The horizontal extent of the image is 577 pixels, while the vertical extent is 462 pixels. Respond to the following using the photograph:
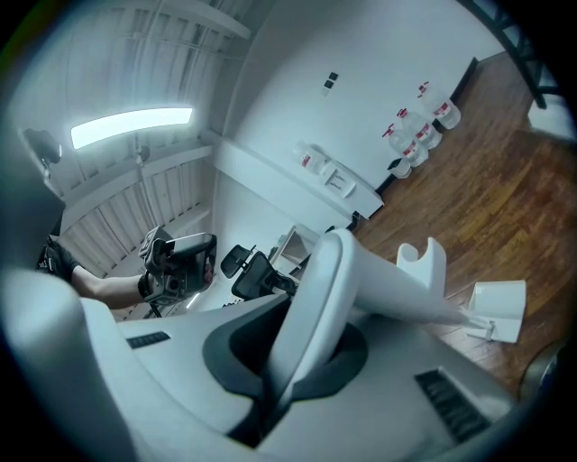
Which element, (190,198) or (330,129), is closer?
(330,129)

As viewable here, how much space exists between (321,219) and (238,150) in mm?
1670

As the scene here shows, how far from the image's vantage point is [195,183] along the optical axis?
256.3cm

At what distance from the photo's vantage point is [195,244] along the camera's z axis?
207 millimetres

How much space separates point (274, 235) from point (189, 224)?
78.07 inches

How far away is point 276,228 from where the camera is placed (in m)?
2.761

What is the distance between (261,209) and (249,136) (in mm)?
1320

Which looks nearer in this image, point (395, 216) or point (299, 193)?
point (395, 216)

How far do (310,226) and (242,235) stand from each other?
6.356ft

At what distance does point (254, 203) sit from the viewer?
2.585m

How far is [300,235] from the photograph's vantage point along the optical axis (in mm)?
2666

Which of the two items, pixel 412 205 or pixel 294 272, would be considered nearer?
pixel 412 205

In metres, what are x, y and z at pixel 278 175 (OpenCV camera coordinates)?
(-0.151, -0.746, 1.879)

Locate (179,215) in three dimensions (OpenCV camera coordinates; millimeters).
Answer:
(-2493, -279, 2623)

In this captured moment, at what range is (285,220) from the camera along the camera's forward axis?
2.562 meters

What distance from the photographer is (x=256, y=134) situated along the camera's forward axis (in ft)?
5.888

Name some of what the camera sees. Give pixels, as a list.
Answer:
- pan [499,309]

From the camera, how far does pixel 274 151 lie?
185.9 centimetres
